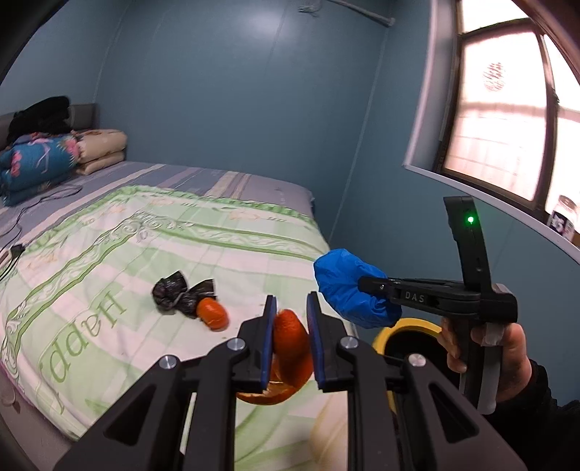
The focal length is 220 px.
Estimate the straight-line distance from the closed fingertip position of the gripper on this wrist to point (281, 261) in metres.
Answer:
0.44

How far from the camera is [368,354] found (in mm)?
71

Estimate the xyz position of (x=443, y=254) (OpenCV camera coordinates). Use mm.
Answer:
(501, 27, 601)

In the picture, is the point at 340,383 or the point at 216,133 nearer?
the point at 340,383

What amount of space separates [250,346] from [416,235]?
2.835 feet

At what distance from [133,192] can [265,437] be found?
103.1cm

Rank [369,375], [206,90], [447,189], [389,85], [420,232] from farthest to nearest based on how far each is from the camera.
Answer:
[206,90], [389,85], [420,232], [447,189], [369,375]

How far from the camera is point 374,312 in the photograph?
227 millimetres

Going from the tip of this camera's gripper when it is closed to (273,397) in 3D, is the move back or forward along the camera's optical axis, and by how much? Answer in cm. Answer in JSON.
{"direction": "back", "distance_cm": 3.3}

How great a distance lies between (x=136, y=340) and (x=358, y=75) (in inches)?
79.31

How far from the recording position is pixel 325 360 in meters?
0.07

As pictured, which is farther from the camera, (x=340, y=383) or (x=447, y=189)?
(x=447, y=189)

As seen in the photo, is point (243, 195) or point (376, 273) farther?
point (243, 195)

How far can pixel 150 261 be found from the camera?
47.4 centimetres

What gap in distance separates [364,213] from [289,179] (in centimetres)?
71.4

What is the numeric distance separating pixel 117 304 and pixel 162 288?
0.372 feet

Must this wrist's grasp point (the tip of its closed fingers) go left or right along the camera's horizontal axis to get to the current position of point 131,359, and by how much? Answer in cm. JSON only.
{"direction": "left", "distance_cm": 24.3}

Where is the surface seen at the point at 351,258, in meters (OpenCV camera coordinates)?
(0.077, 0.015, 0.274)

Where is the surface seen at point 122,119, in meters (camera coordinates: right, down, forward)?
(-1.591, -1.211, 1.398)

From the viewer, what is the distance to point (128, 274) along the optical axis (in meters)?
0.41

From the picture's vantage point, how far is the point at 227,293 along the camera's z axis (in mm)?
448

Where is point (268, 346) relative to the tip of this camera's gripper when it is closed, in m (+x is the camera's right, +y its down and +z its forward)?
(-0.008, 0.005, -0.049)

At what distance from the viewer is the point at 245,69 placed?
131.5cm

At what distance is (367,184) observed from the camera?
4.458 ft

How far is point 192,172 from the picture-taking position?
1.48 m

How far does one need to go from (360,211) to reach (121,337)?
1417 mm

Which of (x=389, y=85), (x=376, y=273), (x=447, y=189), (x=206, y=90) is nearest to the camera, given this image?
(x=376, y=273)
